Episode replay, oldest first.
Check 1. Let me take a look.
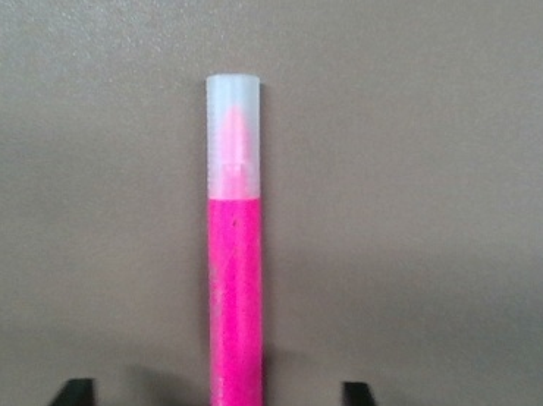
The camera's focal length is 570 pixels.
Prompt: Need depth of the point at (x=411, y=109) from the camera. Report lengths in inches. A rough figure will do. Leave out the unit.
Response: 7

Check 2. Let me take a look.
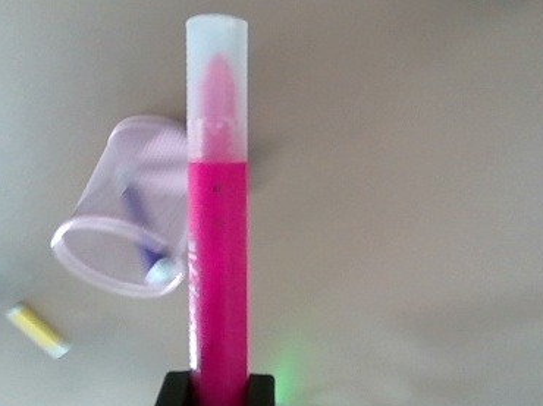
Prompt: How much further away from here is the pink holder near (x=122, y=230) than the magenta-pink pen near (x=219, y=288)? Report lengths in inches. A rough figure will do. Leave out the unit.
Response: 8

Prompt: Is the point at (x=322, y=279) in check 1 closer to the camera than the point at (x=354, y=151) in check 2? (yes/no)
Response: Yes

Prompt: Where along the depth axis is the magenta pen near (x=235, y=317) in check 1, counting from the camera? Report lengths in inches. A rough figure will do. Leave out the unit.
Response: 7

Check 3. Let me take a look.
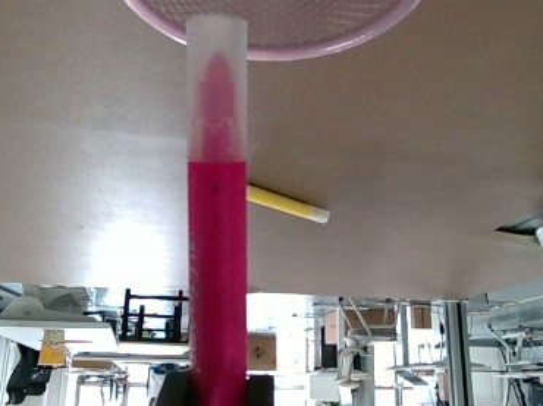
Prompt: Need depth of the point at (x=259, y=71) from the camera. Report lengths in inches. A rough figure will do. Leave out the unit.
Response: 15

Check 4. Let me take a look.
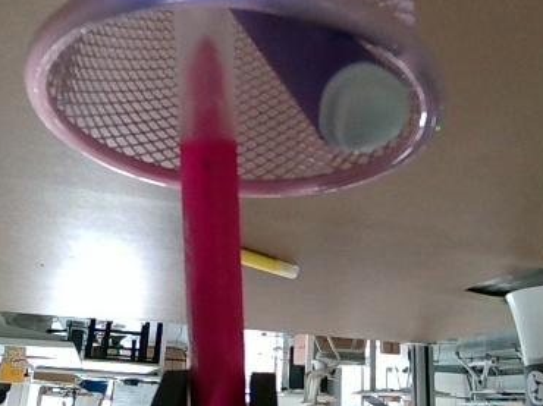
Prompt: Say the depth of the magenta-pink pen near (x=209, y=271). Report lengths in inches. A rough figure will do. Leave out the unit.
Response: 5

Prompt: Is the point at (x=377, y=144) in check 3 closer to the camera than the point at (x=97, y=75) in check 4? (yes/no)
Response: No

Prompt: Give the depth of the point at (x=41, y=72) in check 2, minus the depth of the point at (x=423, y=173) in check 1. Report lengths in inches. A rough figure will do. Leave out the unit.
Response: 9

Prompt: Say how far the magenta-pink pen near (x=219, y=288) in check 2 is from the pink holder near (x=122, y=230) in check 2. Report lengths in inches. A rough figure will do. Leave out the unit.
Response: 9

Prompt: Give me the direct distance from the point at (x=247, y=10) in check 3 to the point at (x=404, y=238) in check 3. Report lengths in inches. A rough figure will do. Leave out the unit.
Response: 25

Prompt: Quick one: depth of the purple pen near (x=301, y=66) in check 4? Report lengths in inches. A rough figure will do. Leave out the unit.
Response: 4

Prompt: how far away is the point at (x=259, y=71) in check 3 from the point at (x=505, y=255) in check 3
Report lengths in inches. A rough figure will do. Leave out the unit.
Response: 25

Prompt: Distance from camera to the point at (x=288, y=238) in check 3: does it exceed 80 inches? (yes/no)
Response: No

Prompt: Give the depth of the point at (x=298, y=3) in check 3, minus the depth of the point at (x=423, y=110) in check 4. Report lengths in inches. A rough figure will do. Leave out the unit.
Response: 3

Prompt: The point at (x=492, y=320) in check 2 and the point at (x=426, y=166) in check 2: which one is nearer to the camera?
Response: point at (x=426, y=166) in check 2

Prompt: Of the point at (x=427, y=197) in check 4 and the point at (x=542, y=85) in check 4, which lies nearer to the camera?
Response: point at (x=542, y=85) in check 4

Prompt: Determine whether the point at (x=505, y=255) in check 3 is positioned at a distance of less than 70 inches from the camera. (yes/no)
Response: Yes

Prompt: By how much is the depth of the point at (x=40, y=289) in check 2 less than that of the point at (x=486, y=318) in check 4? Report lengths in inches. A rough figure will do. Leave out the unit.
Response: 10

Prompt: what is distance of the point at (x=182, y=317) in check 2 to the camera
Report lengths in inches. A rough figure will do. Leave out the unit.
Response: 27

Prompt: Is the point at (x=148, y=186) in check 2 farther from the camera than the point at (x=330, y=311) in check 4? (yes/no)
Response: No

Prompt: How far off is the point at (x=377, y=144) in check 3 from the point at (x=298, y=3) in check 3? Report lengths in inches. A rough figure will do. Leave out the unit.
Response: 12

